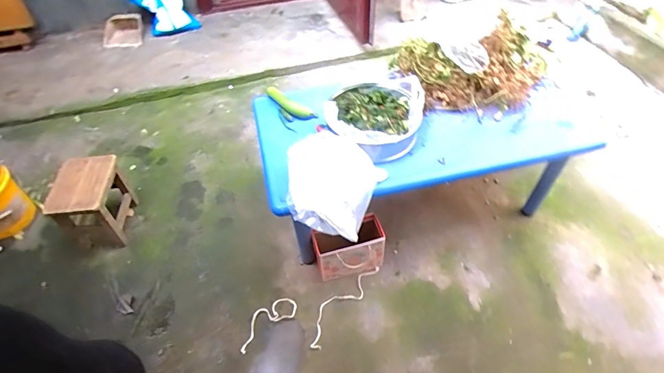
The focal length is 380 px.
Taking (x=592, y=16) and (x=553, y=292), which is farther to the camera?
(x=592, y=16)

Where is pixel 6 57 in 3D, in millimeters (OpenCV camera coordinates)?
(-1785, -706, 2097)

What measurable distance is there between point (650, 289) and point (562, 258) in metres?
0.281

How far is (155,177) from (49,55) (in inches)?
43.42

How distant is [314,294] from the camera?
1.432m

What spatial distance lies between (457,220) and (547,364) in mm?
586

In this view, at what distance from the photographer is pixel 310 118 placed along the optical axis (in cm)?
140.0

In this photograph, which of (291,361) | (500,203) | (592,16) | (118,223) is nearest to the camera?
(291,361)

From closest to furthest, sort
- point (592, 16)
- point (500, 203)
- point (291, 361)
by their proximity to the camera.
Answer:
point (291, 361)
point (500, 203)
point (592, 16)

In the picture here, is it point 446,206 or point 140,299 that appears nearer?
point 140,299

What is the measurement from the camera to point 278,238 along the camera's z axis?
1.588m

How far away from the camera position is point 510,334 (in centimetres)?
130.8

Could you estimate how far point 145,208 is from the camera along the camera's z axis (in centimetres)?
168.3

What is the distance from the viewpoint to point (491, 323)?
1.340 metres

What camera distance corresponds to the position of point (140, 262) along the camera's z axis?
1.517 metres

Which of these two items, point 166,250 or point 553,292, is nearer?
point 553,292

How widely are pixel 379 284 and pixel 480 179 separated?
71.3 cm

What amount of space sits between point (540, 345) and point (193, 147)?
5.551 ft

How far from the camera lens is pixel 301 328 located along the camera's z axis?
53.60 inches

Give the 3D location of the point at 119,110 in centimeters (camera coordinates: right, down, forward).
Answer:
(-110.9, -39.6, 199.7)

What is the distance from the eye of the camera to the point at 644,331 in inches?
50.24

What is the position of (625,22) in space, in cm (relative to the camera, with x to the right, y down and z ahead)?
(168.0, -93.9, 218.5)

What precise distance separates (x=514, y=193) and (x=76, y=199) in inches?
71.14
